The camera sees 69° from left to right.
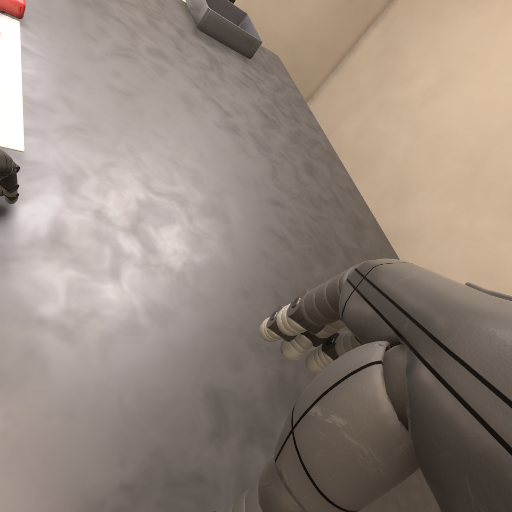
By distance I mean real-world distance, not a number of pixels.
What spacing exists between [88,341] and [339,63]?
8.778 feet

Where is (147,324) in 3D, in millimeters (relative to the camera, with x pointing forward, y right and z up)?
(453, -132, -84)

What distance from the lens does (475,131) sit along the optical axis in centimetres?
186.0

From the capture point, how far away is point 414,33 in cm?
215.3

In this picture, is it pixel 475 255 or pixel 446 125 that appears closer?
pixel 475 255

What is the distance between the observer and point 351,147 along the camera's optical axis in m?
2.41

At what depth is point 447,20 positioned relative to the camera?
2015 millimetres

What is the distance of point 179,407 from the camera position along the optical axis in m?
0.42

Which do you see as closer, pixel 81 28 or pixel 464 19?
pixel 81 28

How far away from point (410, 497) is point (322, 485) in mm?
1998

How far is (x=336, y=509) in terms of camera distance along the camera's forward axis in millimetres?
75

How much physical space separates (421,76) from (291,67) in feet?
2.68

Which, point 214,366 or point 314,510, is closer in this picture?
point 314,510

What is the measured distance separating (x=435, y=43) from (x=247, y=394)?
90.68 inches

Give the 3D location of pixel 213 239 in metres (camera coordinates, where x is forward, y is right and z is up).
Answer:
(0.619, -0.071, 0.027)

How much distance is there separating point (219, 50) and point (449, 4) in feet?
5.32

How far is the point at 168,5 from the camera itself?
1107 mm

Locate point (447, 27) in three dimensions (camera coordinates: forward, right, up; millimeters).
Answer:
(2011, 1036, 1236)

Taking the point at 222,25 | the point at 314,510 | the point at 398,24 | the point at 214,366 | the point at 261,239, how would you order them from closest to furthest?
the point at 314,510, the point at 214,366, the point at 261,239, the point at 222,25, the point at 398,24

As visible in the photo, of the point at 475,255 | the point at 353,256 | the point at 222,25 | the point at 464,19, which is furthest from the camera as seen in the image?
the point at 464,19

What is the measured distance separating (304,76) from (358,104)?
1.433 feet

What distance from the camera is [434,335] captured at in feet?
0.22

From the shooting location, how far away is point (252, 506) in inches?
3.43
